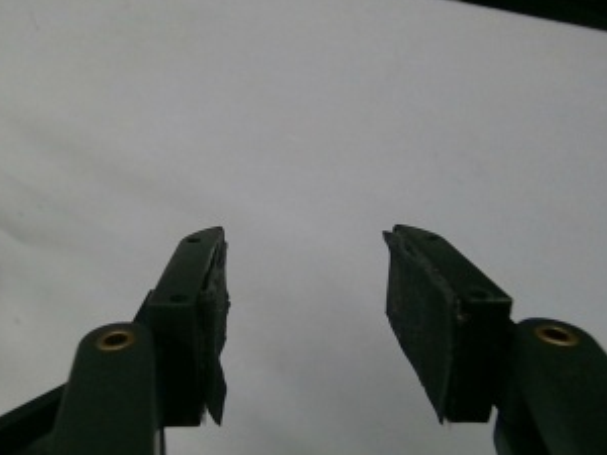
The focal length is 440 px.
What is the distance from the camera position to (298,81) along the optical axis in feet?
0.910

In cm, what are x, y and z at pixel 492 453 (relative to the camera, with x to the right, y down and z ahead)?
(6.1, 7.4, 14.7)

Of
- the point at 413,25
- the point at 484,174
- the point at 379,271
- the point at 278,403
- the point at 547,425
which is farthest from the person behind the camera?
the point at 413,25

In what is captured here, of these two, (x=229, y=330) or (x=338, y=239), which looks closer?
(x=229, y=330)

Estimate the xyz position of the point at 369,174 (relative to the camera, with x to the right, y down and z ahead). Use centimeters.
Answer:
(3.3, -2.7, 22.8)

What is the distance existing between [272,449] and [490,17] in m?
0.327

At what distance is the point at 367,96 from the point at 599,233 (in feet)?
0.459

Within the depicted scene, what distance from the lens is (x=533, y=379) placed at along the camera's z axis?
6.3 cm

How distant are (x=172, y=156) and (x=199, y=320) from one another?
180 mm

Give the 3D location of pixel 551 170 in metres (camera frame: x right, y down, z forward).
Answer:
(0.125, -0.029, 0.232)

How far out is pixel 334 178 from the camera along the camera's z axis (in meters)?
0.226

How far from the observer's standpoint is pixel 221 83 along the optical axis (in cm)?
27.6

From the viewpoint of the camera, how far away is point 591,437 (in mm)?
52

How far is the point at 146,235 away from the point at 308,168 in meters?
0.088

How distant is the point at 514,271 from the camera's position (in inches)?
7.62

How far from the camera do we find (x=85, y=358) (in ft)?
0.206

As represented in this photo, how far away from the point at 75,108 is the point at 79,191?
0.240 feet

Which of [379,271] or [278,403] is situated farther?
[379,271]

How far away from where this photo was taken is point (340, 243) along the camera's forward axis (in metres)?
0.201

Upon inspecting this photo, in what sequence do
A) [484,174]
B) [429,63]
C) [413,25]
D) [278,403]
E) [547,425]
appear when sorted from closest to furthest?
[547,425]
[278,403]
[484,174]
[429,63]
[413,25]

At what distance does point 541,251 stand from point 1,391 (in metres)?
0.228

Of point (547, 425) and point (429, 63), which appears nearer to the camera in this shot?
point (547, 425)

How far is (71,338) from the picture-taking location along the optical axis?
0.170 meters
